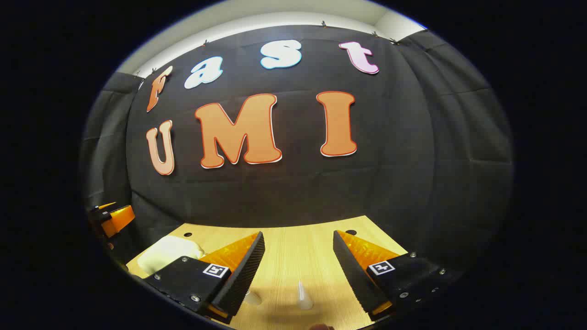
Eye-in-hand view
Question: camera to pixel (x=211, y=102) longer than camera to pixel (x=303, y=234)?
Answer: no

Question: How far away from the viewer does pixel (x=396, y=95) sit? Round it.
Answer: Pixel (x=396, y=95) has a depth from the camera of 50 centimetres.

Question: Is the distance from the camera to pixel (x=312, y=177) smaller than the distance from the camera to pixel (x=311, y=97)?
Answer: no

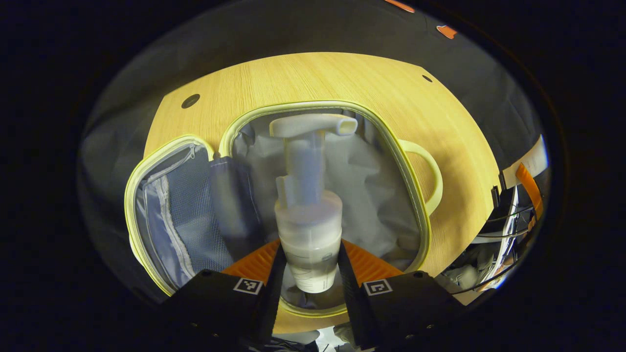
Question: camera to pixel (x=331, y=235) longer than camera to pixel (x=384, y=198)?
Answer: no

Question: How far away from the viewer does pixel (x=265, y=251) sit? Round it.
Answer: Pixel (x=265, y=251) has a depth from the camera of 12 centimetres.

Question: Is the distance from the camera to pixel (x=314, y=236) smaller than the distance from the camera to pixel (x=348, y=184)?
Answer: yes

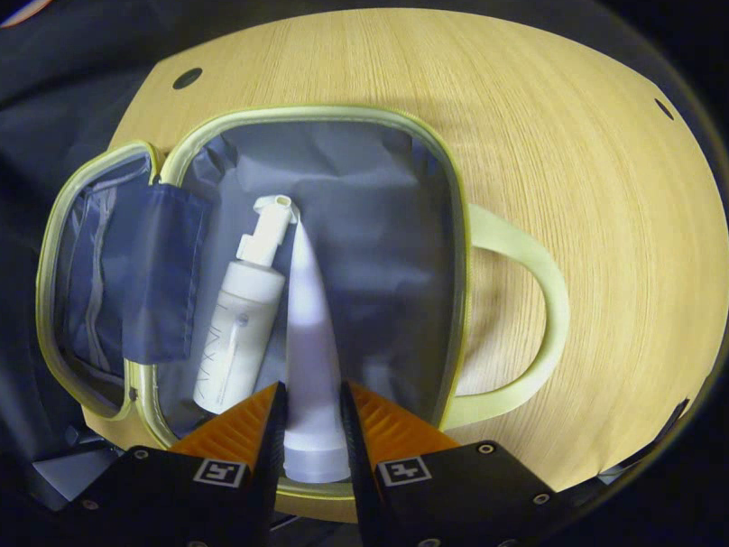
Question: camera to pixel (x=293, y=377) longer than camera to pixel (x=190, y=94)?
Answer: no

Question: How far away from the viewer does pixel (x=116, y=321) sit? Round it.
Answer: Pixel (x=116, y=321) has a depth from the camera of 19 centimetres.

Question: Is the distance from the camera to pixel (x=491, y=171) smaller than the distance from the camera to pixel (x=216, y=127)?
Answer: no

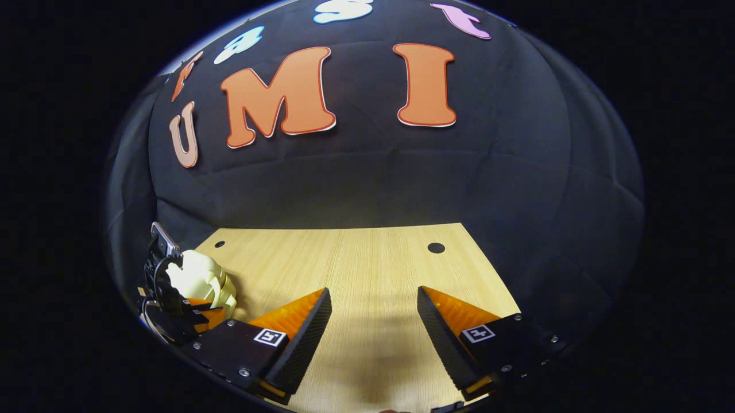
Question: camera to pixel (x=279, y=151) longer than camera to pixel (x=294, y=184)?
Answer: no

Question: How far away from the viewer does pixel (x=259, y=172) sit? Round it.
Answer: Pixel (x=259, y=172) has a depth from the camera of 50 centimetres.

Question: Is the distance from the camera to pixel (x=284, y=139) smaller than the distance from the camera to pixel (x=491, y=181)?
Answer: yes

